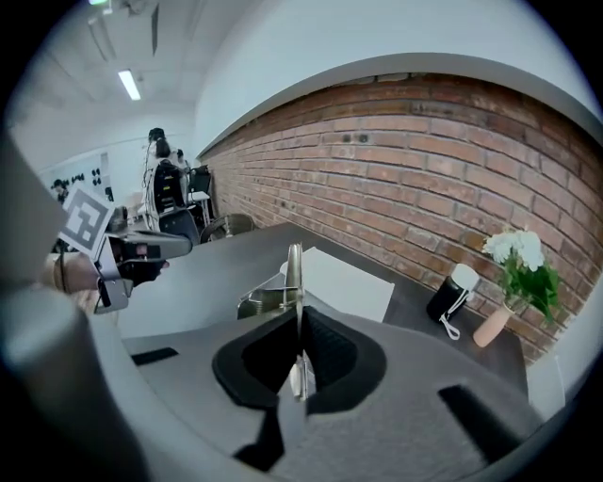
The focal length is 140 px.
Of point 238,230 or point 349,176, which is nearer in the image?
point 349,176

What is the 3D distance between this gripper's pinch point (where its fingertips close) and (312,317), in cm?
2.2

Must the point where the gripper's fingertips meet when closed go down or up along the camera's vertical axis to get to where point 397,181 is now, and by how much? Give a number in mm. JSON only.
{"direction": "up", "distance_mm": 238}

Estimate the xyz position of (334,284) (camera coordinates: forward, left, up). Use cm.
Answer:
(30.2, -6.8, -10.4)

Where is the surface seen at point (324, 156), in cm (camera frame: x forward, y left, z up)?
(57.0, -9.3, 35.6)

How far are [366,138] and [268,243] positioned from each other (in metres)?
0.559

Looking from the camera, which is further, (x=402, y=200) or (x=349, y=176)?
(x=349, y=176)

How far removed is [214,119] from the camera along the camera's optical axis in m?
1.219

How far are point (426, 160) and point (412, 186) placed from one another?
0.306 ft

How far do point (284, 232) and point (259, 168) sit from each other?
0.597 meters

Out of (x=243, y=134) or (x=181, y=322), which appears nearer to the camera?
(x=181, y=322)

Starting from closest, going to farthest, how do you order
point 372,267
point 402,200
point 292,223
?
point 402,200 < point 372,267 < point 292,223

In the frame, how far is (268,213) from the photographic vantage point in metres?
1.015

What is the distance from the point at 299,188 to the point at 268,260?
434 millimetres

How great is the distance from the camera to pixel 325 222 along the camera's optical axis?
2.171 ft

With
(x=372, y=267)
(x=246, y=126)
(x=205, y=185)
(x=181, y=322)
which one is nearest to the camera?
(x=181, y=322)

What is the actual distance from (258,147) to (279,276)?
0.999 m

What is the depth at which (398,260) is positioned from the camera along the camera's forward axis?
0.456m

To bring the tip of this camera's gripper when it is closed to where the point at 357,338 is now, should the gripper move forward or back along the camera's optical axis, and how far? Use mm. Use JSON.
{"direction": "back", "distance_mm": 47}

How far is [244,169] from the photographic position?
116.4 cm

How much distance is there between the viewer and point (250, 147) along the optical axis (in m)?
1.007

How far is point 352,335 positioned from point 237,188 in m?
1.577

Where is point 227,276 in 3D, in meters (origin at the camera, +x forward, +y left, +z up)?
(0.392, 0.229, -0.117)

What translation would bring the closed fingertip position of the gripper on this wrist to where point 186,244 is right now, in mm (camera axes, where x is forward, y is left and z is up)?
(82, 180, 43)

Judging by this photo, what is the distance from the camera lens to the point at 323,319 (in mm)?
82

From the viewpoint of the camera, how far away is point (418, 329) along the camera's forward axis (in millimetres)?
257

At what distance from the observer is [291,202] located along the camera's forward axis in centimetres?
80.2
